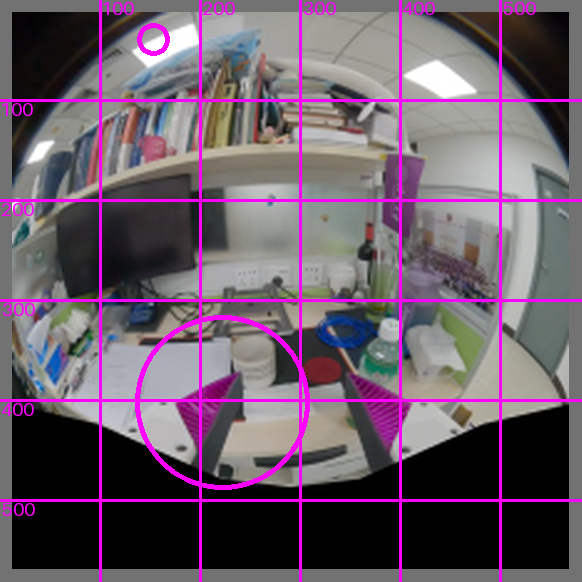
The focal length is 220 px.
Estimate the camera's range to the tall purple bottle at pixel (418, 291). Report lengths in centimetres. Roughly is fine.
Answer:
42 centimeters
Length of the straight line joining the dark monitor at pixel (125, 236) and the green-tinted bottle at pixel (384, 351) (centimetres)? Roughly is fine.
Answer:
73 centimeters
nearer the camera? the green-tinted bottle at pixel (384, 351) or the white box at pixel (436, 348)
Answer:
The green-tinted bottle
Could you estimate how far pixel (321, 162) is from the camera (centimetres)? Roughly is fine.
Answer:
55 centimeters
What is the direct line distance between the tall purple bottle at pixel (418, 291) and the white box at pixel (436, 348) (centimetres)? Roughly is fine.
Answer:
13 centimeters
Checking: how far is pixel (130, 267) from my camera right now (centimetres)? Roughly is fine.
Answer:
56 centimeters
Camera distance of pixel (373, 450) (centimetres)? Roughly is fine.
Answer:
7 centimeters
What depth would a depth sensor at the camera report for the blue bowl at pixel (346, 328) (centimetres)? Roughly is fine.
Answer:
62 centimeters
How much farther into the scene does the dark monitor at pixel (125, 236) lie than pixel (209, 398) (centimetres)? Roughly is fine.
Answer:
41 centimeters
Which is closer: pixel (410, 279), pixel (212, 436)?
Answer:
Pixel (212, 436)
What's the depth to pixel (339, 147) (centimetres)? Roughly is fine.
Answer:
42 centimeters
